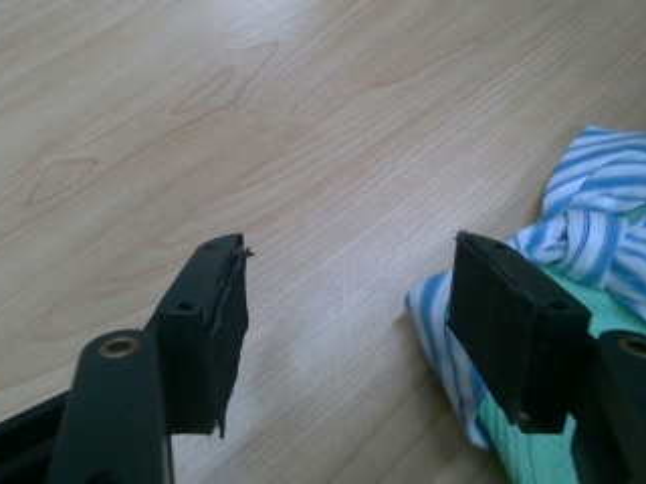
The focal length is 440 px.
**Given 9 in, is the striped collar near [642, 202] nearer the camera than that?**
Yes

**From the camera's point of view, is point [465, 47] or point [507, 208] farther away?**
Farther: point [465, 47]

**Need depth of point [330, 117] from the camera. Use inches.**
Roughly 7.5 in from the viewpoint.

